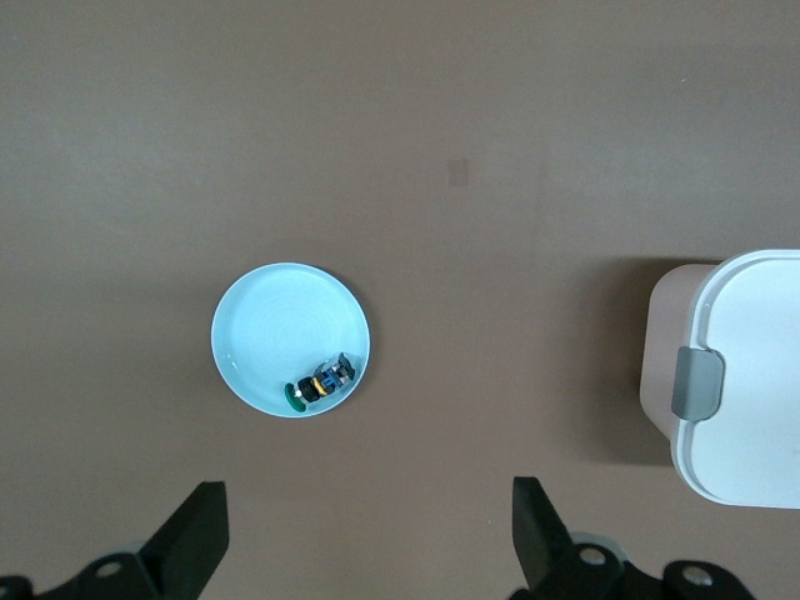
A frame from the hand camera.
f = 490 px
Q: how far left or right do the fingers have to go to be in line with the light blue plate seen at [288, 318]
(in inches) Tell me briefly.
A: Something like 5.0 inches left.
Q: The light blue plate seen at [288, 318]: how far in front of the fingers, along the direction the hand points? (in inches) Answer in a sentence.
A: It's 16.2 inches.
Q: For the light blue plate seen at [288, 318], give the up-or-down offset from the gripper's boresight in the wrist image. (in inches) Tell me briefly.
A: 0.4 inches up in the tool frame.
